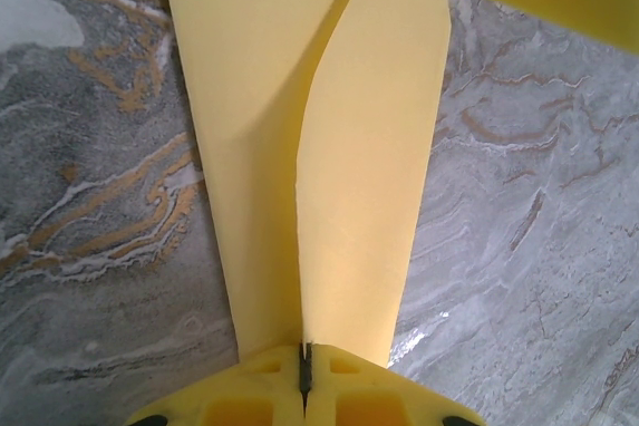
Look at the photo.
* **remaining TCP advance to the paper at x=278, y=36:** 0.019 m
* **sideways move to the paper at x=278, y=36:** left 0.005 m
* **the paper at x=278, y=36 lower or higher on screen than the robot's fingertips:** higher
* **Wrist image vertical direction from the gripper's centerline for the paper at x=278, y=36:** up
